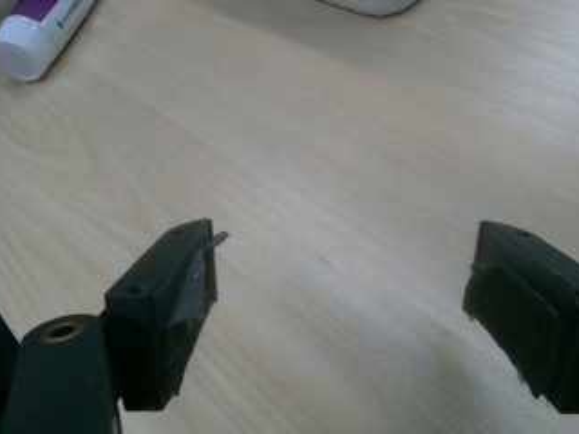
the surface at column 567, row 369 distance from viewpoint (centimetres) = 6.8
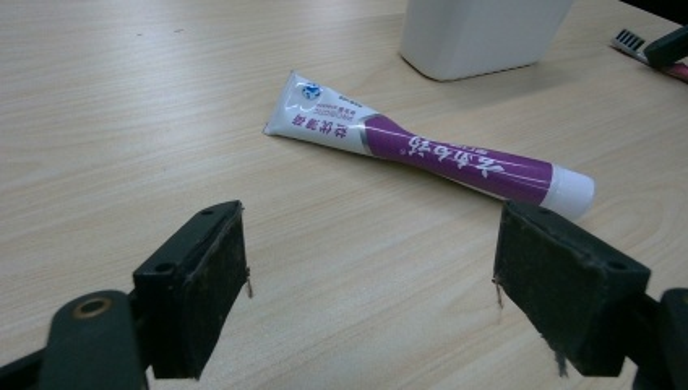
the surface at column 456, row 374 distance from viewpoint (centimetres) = 14.1
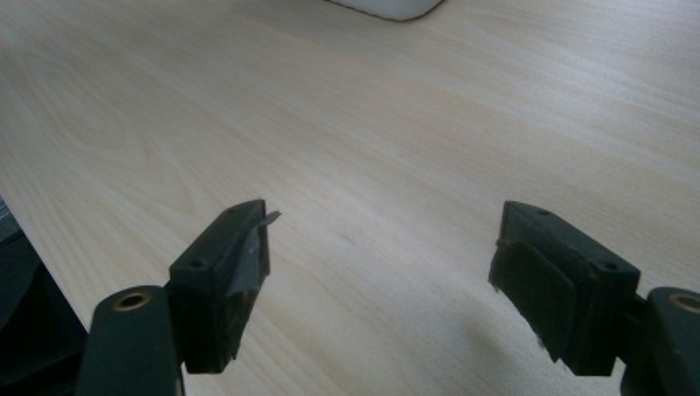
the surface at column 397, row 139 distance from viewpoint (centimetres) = 17.5
